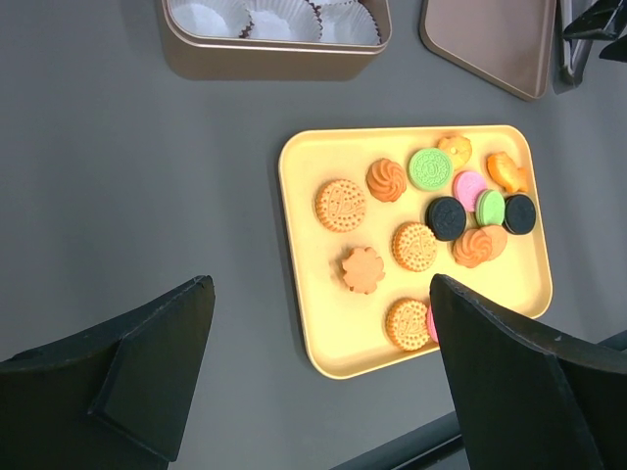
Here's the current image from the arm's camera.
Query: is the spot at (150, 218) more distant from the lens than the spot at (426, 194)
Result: no
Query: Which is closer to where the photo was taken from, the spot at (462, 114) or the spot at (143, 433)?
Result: the spot at (143, 433)
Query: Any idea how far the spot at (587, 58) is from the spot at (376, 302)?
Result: 43.8 centimeters
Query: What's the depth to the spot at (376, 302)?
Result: 36.3 centimeters
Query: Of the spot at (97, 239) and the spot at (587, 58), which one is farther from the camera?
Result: the spot at (587, 58)
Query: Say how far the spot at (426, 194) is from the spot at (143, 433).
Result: 35.1 centimeters
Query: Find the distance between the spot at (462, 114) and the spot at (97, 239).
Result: 38.2 centimeters
